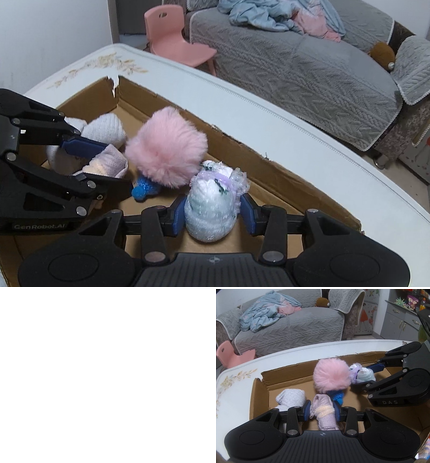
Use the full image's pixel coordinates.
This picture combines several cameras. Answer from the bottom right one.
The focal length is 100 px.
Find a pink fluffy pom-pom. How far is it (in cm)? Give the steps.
Location: (331, 376)
Endpoints: (313, 378), (349, 370)
Size in the image = sqrt((349 - 313)^2 + (378 - 370)^2) = 37 px
Physical size ≈ 6.3 cm
Depth = focal length * physical size / size in the image = 100 * 6.3 / 37 = 17.0 cm
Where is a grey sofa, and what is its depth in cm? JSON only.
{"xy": [291, 329], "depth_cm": 80.2}
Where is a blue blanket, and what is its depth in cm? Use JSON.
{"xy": [262, 314], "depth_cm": 69.3}
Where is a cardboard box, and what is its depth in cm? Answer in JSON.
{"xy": [260, 394], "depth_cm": 15.6}
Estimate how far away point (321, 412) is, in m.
0.141
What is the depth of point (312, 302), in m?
1.083
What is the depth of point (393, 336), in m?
1.052
